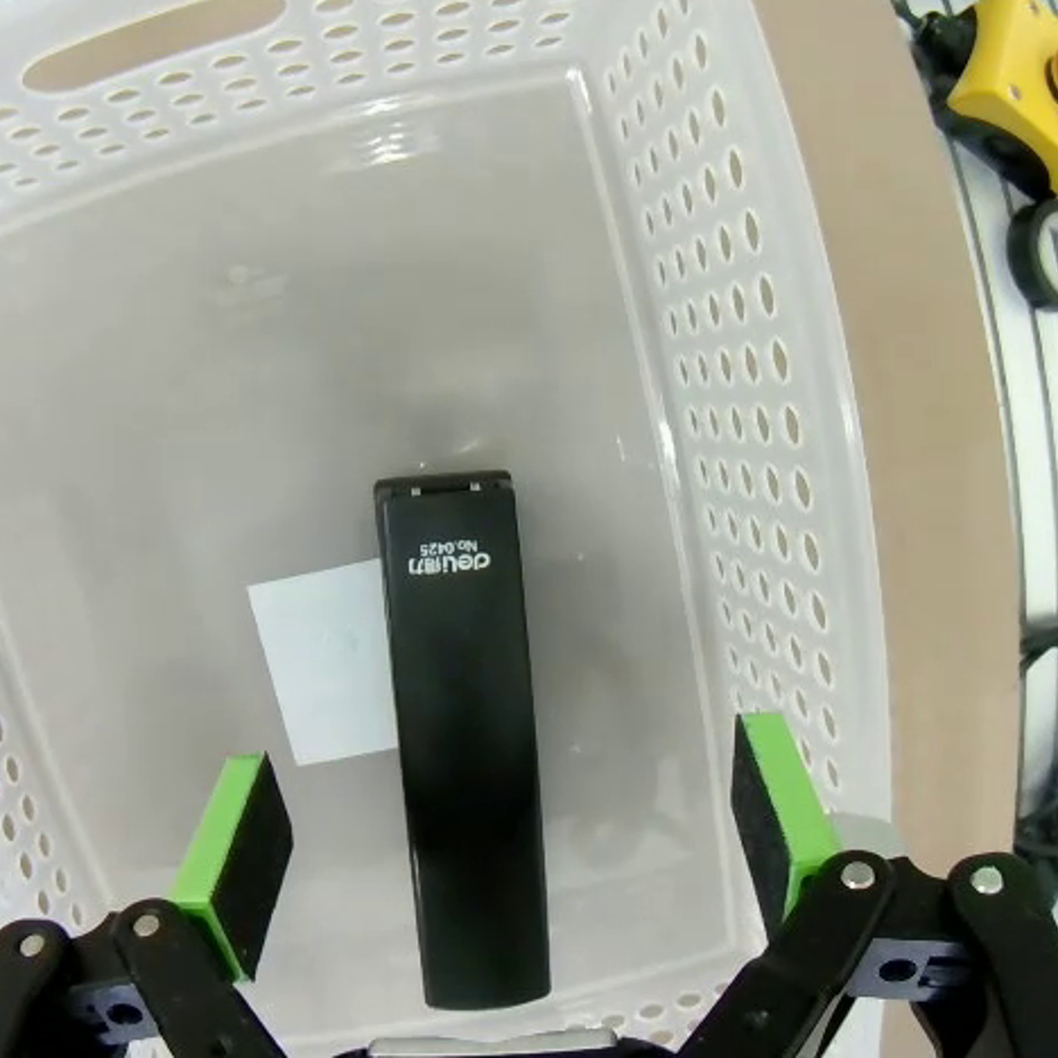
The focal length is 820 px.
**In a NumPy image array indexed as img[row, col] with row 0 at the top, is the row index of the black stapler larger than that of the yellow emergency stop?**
yes

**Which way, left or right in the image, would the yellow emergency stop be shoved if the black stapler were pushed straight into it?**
right

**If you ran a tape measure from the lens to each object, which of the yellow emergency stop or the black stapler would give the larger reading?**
the yellow emergency stop

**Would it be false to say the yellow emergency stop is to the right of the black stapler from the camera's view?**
no

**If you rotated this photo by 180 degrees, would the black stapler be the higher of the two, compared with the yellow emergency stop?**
yes

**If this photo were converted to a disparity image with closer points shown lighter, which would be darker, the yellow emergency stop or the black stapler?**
the yellow emergency stop

